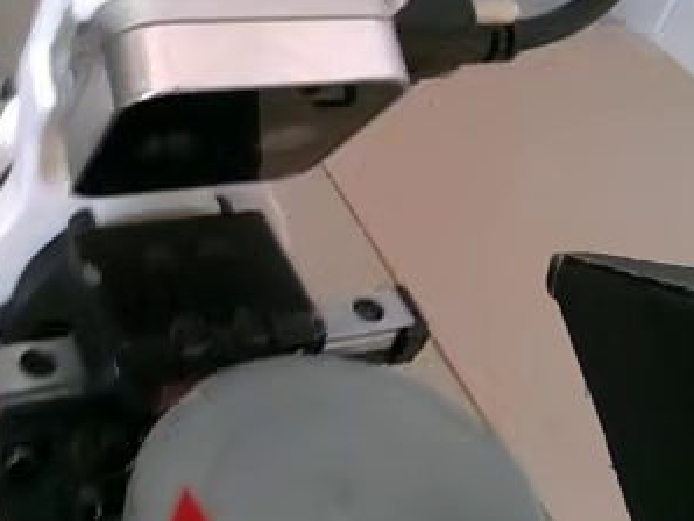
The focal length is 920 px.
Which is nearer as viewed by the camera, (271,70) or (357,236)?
(271,70)

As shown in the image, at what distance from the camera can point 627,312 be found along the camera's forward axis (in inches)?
3.81

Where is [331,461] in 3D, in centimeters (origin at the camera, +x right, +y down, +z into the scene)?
(-0.2, 2.3, 11.1)

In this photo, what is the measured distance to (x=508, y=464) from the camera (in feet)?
0.382

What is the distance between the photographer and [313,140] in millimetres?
133

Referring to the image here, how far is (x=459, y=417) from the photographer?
12.2 centimetres

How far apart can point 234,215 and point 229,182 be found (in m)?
0.017

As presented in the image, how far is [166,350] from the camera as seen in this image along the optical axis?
138mm

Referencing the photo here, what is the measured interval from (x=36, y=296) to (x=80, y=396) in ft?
0.086

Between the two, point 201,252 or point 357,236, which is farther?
point 357,236

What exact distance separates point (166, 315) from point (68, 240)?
0.072ft

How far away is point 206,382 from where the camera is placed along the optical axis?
5.06 inches

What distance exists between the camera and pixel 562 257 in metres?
0.108

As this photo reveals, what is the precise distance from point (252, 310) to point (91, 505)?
4.0 centimetres

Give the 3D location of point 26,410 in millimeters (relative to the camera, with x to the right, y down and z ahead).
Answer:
(-47, 22, 133)

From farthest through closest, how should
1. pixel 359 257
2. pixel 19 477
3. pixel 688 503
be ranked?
pixel 359 257, pixel 19 477, pixel 688 503

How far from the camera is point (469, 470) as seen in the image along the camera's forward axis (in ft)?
0.374

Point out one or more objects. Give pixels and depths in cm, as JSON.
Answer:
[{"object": "lid", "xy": [320, 519], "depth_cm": 10.4}]
